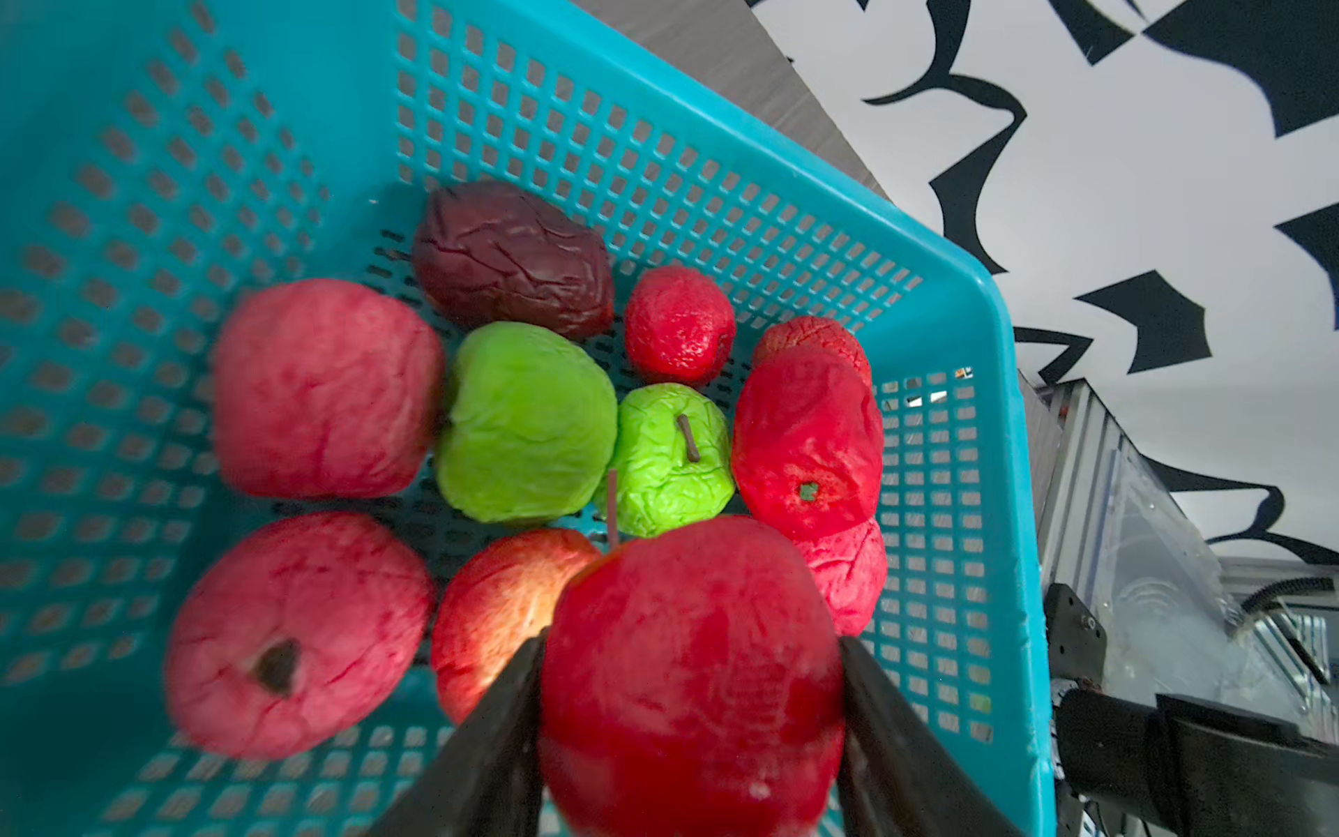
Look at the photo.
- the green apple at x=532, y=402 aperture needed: 0.057 meters.
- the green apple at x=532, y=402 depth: 0.156 meters.
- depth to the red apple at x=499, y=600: 0.146 meters.
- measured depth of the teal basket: 0.140 meters.
